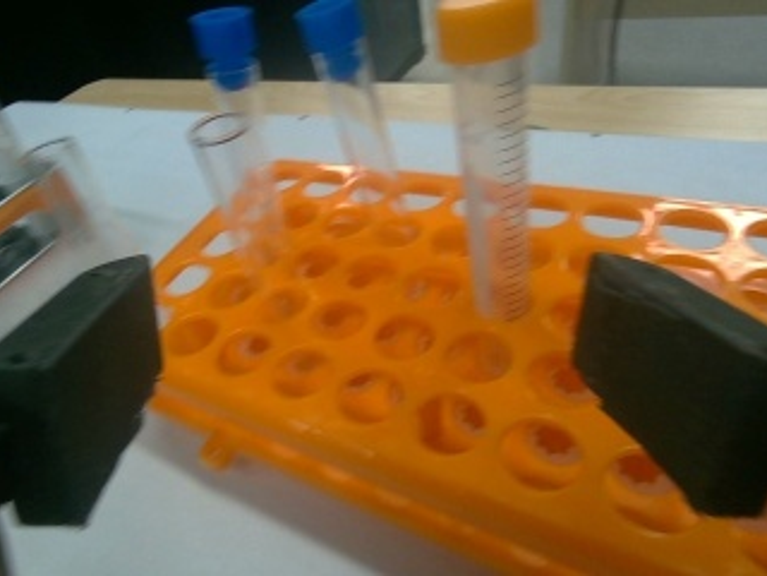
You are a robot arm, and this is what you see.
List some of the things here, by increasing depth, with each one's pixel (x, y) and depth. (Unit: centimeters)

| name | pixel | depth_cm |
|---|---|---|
| open glass test tube | [485, 42] | 10.6 |
| open glass test tube | [233, 164] | 12.9 |
| blue-capped test tube | [331, 32] | 14.2 |
| blue-capped test tube | [224, 37] | 14.7 |

